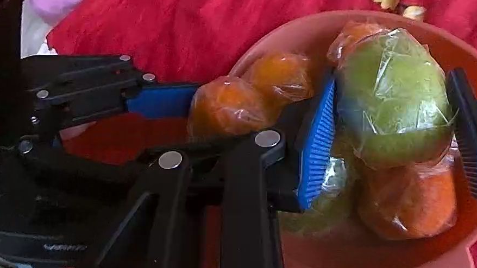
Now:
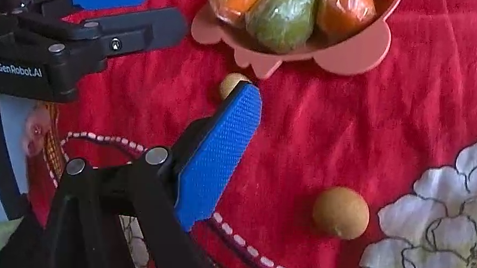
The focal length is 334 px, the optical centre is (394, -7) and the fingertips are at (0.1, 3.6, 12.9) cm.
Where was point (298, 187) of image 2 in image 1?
out of view
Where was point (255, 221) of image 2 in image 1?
out of view
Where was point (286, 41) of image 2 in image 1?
[308, 232]
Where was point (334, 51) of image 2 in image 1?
out of view
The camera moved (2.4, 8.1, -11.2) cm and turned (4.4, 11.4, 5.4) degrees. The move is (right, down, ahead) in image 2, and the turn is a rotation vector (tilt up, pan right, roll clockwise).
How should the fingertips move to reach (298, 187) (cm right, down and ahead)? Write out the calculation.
Match in image 1: out of view, so can't triangulate
Depth ~ 14.5 cm
Right of the camera ~ -4.9 cm
Down from the camera ~ 10.0 cm
Offset = (right, down, depth) - fingertips = (-4.9, 10.0, 14.5) - (0.1, 3.6, 12.9) = (-5.0, 6.4, 1.6) cm
Between the fingers? no
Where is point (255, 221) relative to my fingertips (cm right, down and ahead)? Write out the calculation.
Match in image 1: out of view, so can't triangulate
Depth ~ 13.0 cm
Right of the camera ~ -7.1 cm
Down from the camera ~ 11.7 cm
Offset = (right, down, depth) - fingertips = (-7.1, 11.7, 13.0) - (0.1, 3.6, 12.9) = (-7.2, 8.1, 0.1) cm
Between the fingers? no
